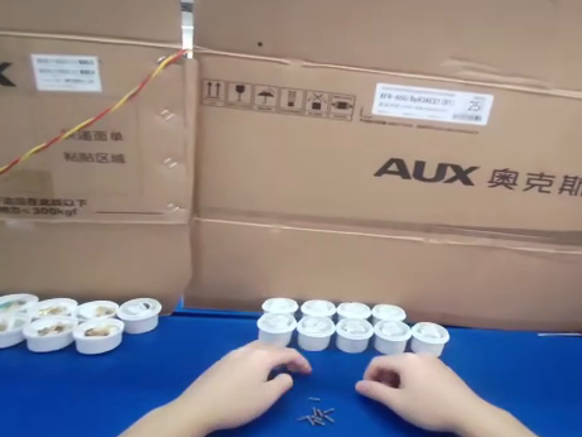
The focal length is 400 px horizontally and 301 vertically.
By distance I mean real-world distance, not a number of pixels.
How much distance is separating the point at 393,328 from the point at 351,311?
6.8cm

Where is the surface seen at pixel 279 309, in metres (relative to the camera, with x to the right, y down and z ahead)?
(-0.010, 0.161, 0.558)

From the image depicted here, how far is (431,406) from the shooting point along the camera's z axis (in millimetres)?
363

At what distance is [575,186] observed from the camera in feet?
1.557

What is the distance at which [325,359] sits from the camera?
50.3 centimetres

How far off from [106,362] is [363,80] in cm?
54.2

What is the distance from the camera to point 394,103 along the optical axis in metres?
0.457

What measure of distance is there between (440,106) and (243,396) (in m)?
0.454

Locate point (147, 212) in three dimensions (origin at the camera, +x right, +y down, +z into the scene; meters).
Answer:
(-0.176, -0.012, 0.542)

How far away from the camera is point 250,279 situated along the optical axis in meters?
0.594

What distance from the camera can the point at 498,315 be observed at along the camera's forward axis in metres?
0.576

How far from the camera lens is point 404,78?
0.444 metres

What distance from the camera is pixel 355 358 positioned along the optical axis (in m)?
0.506

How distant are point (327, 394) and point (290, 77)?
0.468 meters

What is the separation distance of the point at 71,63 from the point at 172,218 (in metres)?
0.254

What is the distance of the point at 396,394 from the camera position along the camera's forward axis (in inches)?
15.39

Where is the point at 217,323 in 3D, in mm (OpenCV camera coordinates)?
(-96, 193, 597)
